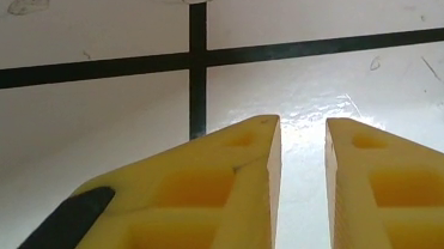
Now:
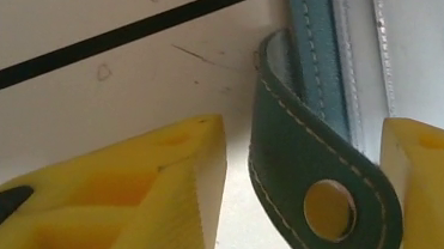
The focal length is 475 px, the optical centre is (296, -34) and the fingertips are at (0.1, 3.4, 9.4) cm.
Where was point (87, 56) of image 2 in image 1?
[371, 48]
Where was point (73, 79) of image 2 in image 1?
[357, 63]
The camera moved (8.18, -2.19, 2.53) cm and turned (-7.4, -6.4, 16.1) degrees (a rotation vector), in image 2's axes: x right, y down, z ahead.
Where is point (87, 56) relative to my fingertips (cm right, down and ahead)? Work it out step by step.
Match in image 1: (371, 48)
Lens distortion: small
Without the rotation = (371, 48) rotated by (7.4, 6.4, -16.1) degrees = (437, -44)
Disparity in x = 437 − 87 = 350 px
Pixels from centre = 437 − 296 = 141 px
Depth = (focal length × move right − pixels from centre × move ahead) / disparity = (475 × 8.18 − 141 × 2.53) / 350 = (3885.5 − 356.73) / 350 = 3528.77 / 350 = 10.1 cm
Right of the camera = (x − centre x) × depth / focal length = (87 − 296) × 10.1 / 475 = -4.4 cm
Down from the camera = (y − centre y) × depth / focal length = (56 − (-34)) × 10.1 / 475 = 1.9 cm
Offset = (right, down, depth) − fingertips = (-4.4, 1.9, 10.1) − (0.1, 3.4, 9.4) = (-4.5, -1.5, 0.7) cm
If I closed now, would that point be between the fingertips? maybe
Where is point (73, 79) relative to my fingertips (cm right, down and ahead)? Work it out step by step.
Match in image 1: (357, 63)
Lens distortion: small
Without the rotation = (357, 63) rotated by (7.4, 6.4, -16.1) degrees = (426, -26)
Disparity in x = 426 − 73 = 353 px
Pixels from centre = 426 − 296 = 130 px
Depth = (focal length × move right − pixels from centre × move ahead) / disparity = (475 × 8.18 − 130 × 2.53) / 353 = (3885.5 − 328.9) / 353 = 3556.6 / 353 = 10.1 cm
Right of the camera = (x − centre x) × depth / focal length = (73 − 296) × 10.1 / 475 = -4.7 cm
Down from the camera = (y − centre y) × depth / focal length = (79 − (-34)) × 10.1 / 475 = 2.4 cm
Offset = (right, down, depth) − fingertips = (-4.7, 2.4, 10.1) − (0.1, 3.4, 9.4) = (-4.8, -1.0, 0.7) cm
If I closed now, would that point be between the fingertips? maybe
